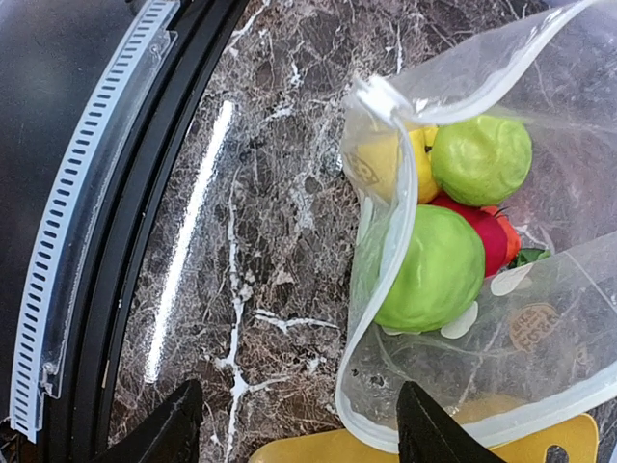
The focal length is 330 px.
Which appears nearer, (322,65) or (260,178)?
(260,178)

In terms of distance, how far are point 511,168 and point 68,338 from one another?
15.14 inches

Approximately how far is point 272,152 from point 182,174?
0.277ft

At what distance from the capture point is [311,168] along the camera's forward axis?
0.296 m

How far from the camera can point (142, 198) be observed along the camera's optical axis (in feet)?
0.917

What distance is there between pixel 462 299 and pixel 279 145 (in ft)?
0.680

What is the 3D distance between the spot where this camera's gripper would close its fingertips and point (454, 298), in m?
0.107

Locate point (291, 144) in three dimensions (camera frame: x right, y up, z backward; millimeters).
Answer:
(-7, 81, -298)

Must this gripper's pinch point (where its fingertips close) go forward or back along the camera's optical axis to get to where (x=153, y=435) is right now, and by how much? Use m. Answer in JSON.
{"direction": "back", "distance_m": 0.032}

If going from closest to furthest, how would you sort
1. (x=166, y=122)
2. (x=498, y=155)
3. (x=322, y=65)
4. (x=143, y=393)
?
1. (x=498, y=155)
2. (x=143, y=393)
3. (x=166, y=122)
4. (x=322, y=65)

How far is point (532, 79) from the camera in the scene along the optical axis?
345 mm

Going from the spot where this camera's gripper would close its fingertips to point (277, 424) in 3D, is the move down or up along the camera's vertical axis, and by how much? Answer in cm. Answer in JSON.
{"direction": "down", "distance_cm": 11.8}

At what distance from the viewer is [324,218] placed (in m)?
0.289

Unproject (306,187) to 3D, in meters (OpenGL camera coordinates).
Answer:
(0.006, 0.039, -0.292)

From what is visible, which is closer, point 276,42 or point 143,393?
point 143,393

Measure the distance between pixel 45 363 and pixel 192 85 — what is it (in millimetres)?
318

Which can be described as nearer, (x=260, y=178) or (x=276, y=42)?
(x=260, y=178)

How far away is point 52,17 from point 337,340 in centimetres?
54.6

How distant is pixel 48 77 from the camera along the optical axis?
28.7cm

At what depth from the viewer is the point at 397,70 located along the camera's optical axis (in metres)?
0.323

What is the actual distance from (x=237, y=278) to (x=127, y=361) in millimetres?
130

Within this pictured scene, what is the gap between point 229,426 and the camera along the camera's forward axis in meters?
0.253

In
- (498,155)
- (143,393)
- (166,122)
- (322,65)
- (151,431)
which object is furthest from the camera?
(322,65)

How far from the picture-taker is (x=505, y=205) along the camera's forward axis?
0.309 meters

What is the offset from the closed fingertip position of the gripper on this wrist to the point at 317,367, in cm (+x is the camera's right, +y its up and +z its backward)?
(1.5, -6.5, -17.5)

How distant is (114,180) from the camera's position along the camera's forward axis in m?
0.278

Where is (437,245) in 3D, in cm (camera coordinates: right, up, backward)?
(7.0, -0.7, -15.9)
